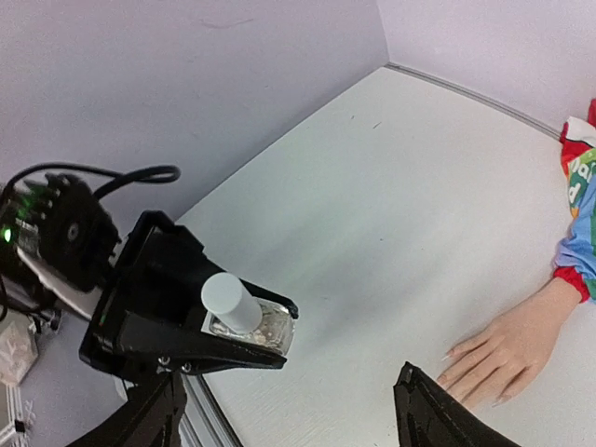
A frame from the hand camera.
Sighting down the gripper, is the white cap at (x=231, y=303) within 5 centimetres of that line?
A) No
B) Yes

B

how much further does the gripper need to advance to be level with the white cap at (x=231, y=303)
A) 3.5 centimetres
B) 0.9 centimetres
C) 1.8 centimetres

A

